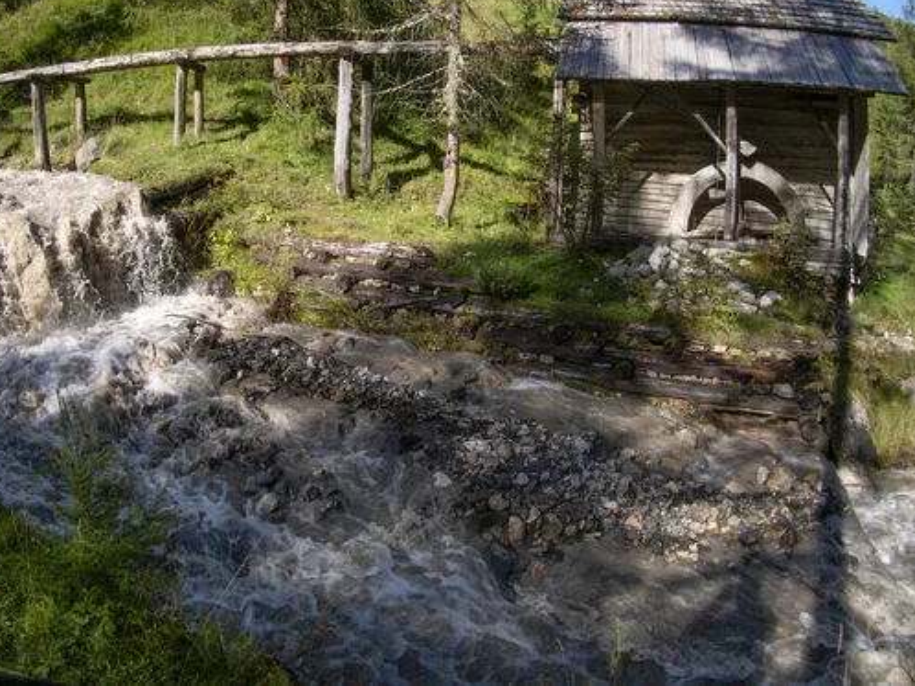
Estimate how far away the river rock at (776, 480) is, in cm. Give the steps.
Edge pixels: (763, 477), (795, 477)
Physical size ≈ 33.7 cm
Apparent size = 795 - 763 = 32 px
Focal length ≈ 740 px
Distance = focal length * physical size / apparent size = 740 * 33.7 / 32 = 779.3 cm
